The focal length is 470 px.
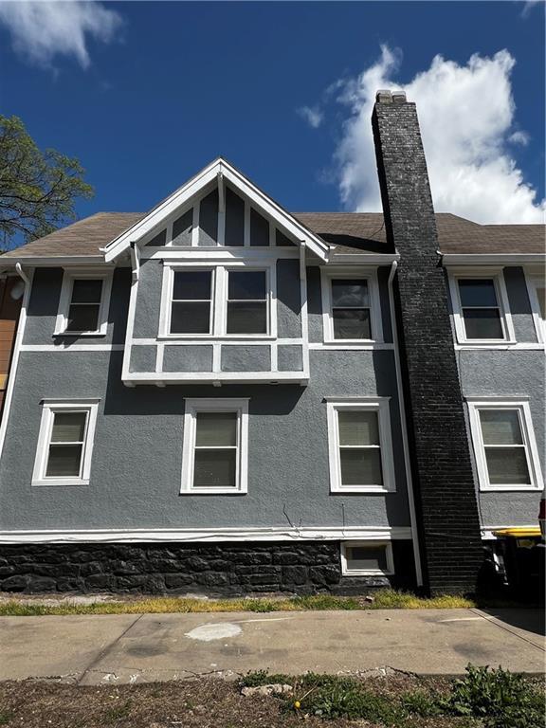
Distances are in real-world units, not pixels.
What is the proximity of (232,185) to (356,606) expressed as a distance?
8.15 meters

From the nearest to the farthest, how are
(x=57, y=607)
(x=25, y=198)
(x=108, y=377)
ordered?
(x=57, y=607) < (x=108, y=377) < (x=25, y=198)

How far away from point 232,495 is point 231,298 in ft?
12.6

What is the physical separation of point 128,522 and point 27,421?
108 inches

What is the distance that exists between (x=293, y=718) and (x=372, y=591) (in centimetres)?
471

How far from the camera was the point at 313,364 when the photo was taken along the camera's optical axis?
29.9ft

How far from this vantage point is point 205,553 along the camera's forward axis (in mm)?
7973

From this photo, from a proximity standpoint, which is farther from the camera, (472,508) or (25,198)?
(25,198)

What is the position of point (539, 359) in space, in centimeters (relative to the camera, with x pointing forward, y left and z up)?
(928, -532, 9)

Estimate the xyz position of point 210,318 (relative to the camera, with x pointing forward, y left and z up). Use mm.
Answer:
(9164, 1223, 906)

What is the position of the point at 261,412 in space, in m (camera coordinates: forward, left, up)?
(8.73, 0.22, -0.92)

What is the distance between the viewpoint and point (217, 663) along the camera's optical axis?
4605 mm

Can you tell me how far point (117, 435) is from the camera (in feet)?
28.1

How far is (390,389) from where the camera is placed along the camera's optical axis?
29.6 ft

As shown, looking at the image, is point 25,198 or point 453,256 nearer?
point 453,256

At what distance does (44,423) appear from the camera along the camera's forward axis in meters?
8.66

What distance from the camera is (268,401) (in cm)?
880

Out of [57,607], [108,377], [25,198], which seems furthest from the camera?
[25,198]

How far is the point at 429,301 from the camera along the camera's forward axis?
30.2 feet

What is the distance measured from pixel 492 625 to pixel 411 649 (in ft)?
5.52

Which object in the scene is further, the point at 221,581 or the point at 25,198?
the point at 25,198

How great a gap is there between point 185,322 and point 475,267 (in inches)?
240

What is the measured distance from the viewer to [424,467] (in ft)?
26.6
